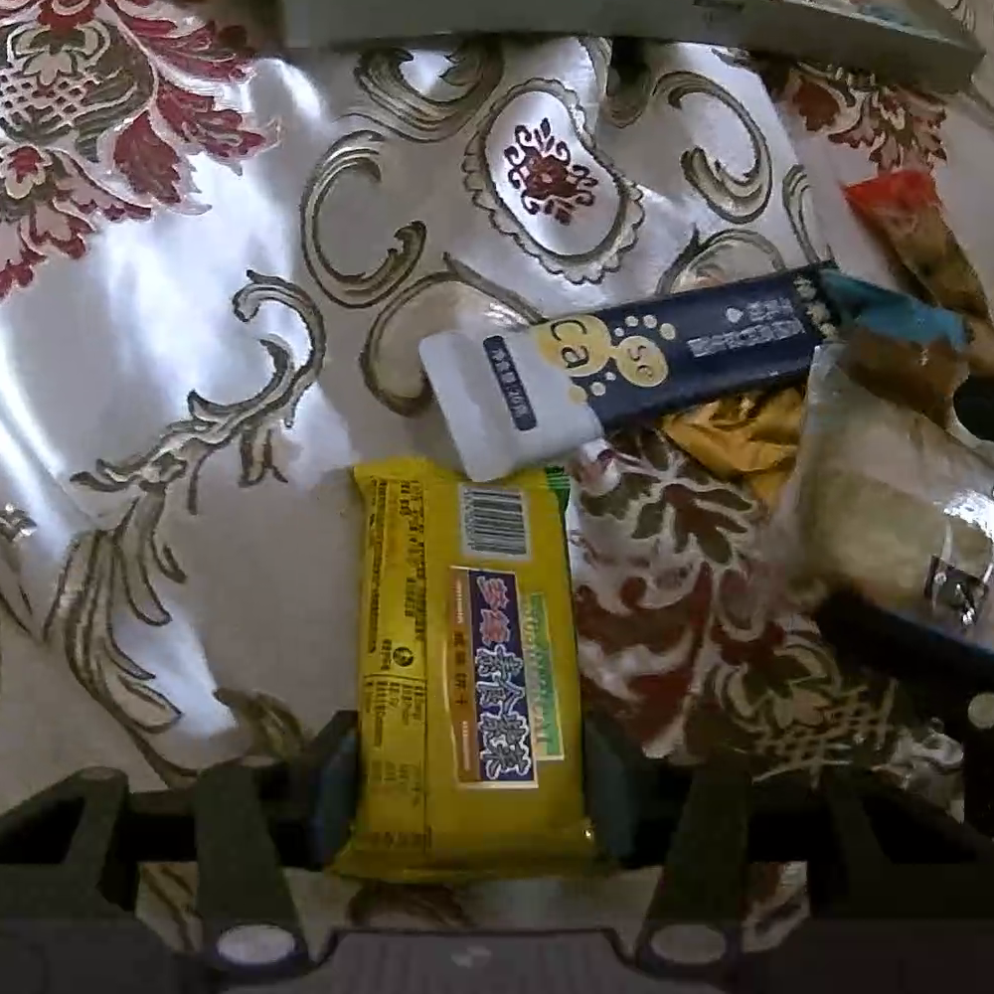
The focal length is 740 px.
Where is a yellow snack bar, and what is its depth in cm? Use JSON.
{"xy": [469, 739], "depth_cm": 14.8}
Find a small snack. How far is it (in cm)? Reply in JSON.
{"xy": [901, 205], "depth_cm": 25.5}
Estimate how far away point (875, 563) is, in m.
0.139
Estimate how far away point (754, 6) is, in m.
0.223
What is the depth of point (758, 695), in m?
0.192
